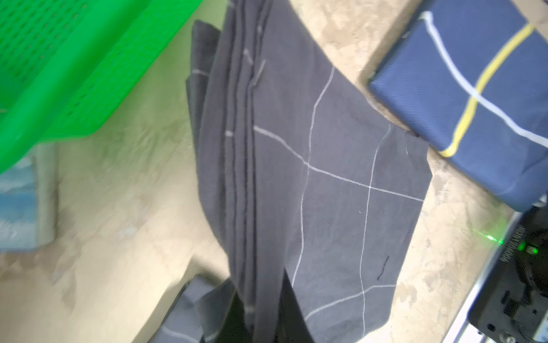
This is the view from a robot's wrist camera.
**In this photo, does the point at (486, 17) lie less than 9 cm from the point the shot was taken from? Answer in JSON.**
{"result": false}

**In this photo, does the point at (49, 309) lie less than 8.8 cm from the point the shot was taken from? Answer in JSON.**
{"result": false}

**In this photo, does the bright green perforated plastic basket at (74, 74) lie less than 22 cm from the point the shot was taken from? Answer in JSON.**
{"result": true}

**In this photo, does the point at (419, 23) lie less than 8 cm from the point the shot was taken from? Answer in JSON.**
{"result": false}

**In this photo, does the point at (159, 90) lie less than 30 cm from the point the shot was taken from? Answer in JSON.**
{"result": true}

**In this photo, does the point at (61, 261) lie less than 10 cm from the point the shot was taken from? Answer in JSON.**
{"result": false}

